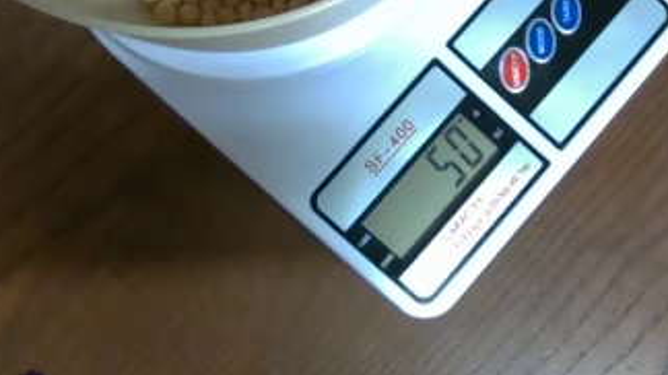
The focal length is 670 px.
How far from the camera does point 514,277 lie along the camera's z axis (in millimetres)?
246

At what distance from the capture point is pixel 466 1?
0.238 m

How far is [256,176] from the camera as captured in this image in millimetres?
237

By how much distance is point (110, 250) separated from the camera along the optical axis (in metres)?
0.258

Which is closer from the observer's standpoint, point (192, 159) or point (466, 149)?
point (466, 149)

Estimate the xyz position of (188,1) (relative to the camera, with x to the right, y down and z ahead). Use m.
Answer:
(-0.045, -0.059, 0.215)

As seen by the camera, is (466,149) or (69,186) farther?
(69,186)

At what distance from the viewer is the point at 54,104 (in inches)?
10.47

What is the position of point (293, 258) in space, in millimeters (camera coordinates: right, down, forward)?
(-14, 27, 253)

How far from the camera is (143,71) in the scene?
24.4cm

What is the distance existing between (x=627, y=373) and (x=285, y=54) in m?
0.169

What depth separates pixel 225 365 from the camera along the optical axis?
25.1 centimetres

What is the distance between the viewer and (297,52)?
0.223 metres

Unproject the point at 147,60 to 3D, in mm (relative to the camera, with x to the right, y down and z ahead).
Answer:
(-65, -45, 242)

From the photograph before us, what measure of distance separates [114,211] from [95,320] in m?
0.041

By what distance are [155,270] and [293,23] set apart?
13.2 cm

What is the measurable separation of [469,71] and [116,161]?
0.448 ft

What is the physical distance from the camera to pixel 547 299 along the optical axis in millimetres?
244

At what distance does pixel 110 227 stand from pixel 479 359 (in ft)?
0.481

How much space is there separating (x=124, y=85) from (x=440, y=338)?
0.154 m

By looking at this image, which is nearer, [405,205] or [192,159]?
[405,205]
